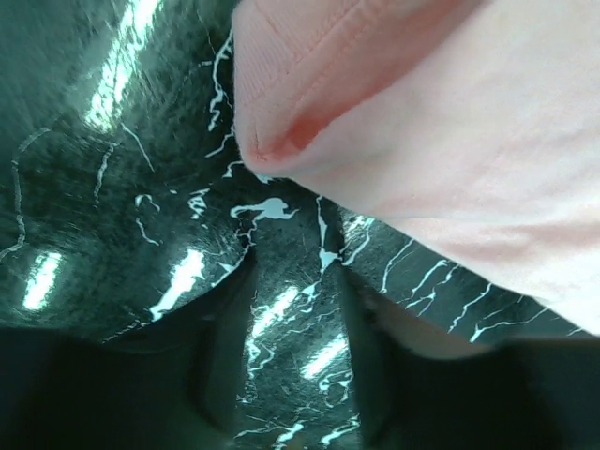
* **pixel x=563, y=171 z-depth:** 0.124 metres
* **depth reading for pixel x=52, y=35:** 0.093 metres
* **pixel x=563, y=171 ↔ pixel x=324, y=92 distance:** 0.086 metres
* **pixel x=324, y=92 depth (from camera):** 0.114 metres
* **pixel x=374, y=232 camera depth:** 0.146 metres
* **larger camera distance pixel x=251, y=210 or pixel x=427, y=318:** Pixel x=427, y=318
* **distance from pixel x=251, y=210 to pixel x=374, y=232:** 0.050 metres
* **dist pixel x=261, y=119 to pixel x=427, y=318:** 0.137 metres
